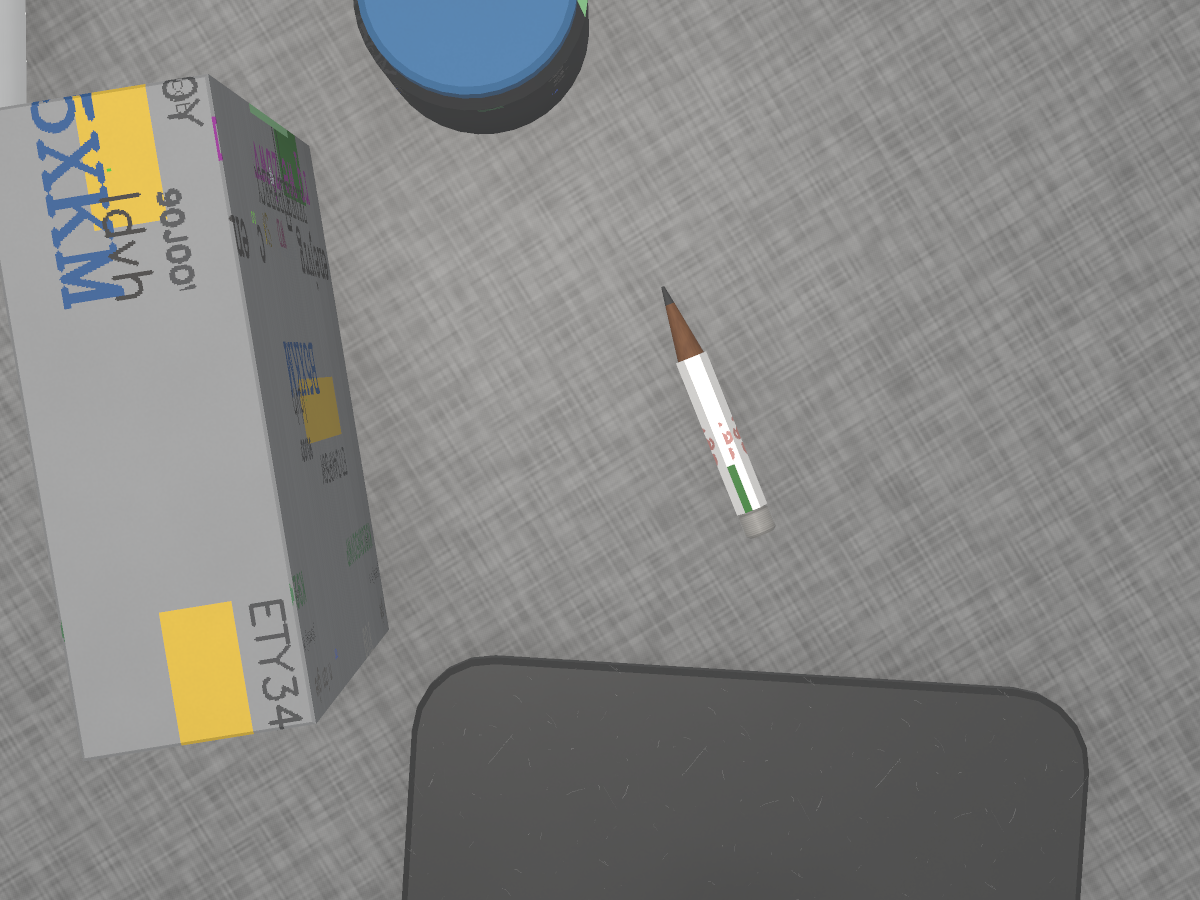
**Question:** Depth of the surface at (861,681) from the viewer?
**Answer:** around 0.820 m

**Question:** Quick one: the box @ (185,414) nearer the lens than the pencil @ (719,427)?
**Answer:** yes

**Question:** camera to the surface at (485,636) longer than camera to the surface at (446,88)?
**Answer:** yes

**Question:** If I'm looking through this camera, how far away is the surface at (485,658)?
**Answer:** around 0.820 m

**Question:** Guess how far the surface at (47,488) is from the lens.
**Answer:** around 0.613 m

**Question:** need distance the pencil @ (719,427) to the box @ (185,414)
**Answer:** around 0.246 m

